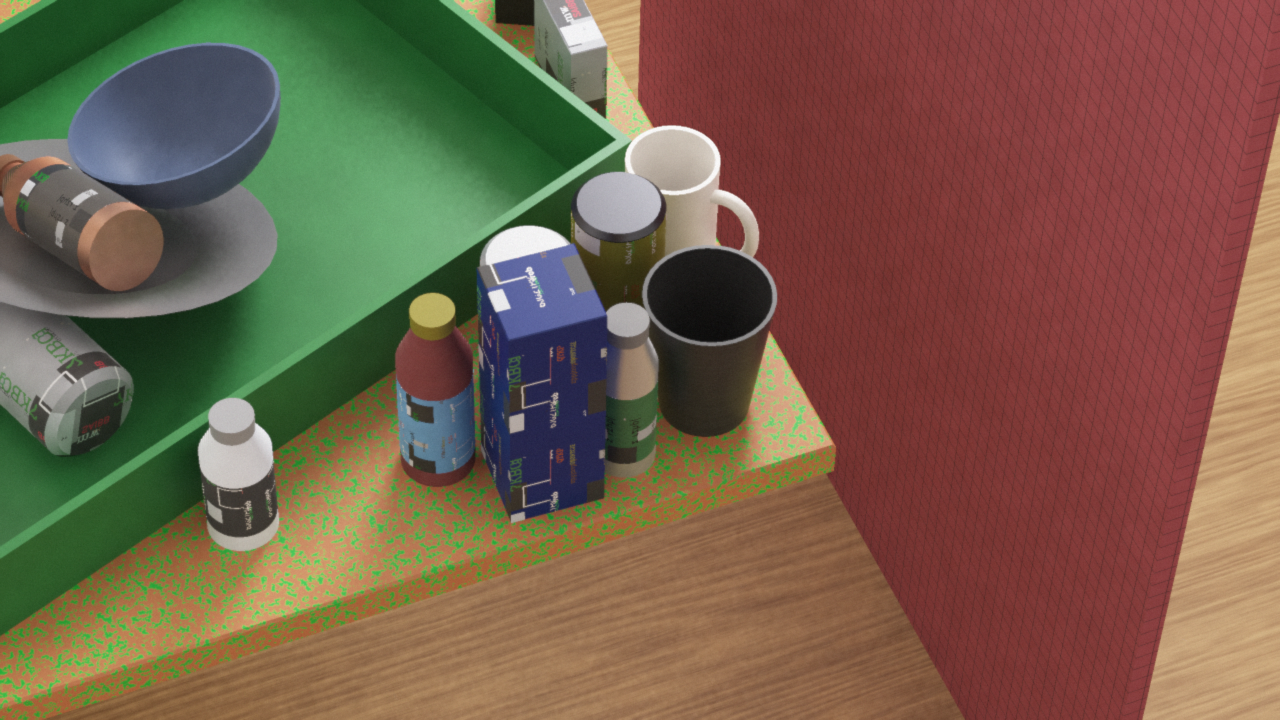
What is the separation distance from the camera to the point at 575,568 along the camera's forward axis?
3.332m

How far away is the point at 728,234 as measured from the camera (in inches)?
137.49

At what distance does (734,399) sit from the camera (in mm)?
2395

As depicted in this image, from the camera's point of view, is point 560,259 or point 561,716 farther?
point 561,716

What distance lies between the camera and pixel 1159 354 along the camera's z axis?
257.3 centimetres

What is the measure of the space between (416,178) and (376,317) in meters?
0.204

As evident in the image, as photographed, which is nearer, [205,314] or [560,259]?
[560,259]

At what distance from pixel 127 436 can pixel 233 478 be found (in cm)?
14.9

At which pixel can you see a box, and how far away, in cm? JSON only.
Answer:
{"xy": [542, 381], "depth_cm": 227.0}

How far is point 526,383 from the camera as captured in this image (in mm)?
2266

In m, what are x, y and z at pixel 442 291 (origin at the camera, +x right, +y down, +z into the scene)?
(-0.139, -0.048, 2.444)

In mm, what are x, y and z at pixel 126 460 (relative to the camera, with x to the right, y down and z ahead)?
(-353, 69, 2399)

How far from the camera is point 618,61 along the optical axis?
3778mm

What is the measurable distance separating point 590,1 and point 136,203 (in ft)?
4.785

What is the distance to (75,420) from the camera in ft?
7.747

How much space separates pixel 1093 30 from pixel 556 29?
39.4cm

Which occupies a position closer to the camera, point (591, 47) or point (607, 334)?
point (607, 334)

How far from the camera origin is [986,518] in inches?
118.91
